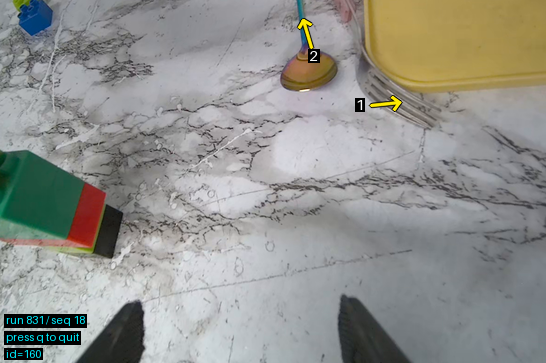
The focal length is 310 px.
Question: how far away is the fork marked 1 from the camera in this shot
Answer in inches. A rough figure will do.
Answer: 8 inches

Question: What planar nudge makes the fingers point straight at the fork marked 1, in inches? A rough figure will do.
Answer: 4 inches right; 1 inch up

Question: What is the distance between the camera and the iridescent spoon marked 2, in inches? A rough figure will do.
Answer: 10 inches

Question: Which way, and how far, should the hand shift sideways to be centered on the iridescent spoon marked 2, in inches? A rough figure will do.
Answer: 2 inches right

